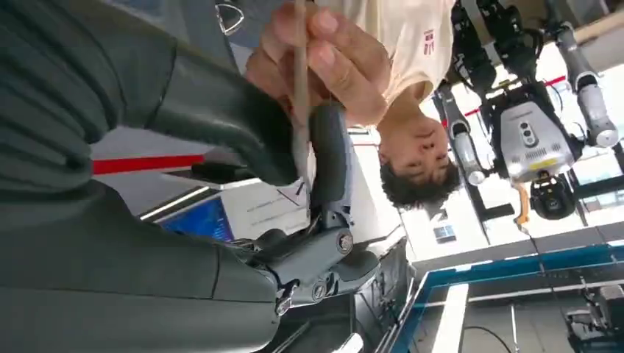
**Say the depth of the surface at x=458, y=55. Report lengths in m. Round it. Format: JSON**
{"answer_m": 1.7}

**Say the depth of the surface at x=244, y=48. Report lengths in m. Round it. Format: JSON**
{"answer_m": 2.2}

**Say the depth of the surface at x=458, y=16. Report lengths in m. Round it. Format: JSON**
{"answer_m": 1.8}

**Estimate how far the surface at x=244, y=48 lies from the surface at x=458, y=55 in the physical scene. Report lengths in m. Round it. Format: JSON**
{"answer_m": 1.4}

